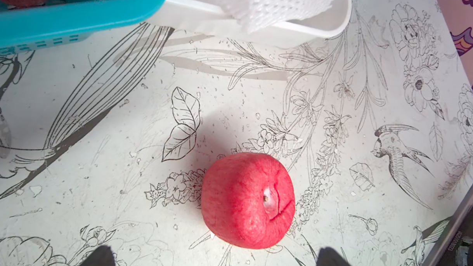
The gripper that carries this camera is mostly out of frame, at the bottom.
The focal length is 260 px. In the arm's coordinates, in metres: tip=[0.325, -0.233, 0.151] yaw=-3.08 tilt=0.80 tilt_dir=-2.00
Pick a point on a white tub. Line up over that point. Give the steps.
White tub: at (301, 28)
Where the gripper would land: (144, 213)
Offset right in the image ≈ 0.120 m
Offset up in the image ≈ 0.152 m
Image right, in the arm's axes = (cos(yaw), sin(yaw)) = (cos(-3.08), sin(-3.08)) = (-0.998, -0.062)
Image up, in the arm's axes = (-sin(yaw), cos(yaw)) = (0.062, -0.998)
Move = offset right * image right + offset up * image up = 0.120 * (-0.998, -0.062) + 0.152 * (0.062, -0.998) = (-0.110, -0.159) m
Goal = tip + move = (0.325, -0.233) + (-0.110, -0.159) = (0.215, -0.392) m
Distance to move = sqrt((-0.110)^2 + (-0.159)^2) = 0.193 m
Lined up before the move (within 0.02 m)? 0.193 >= 0.02, so no
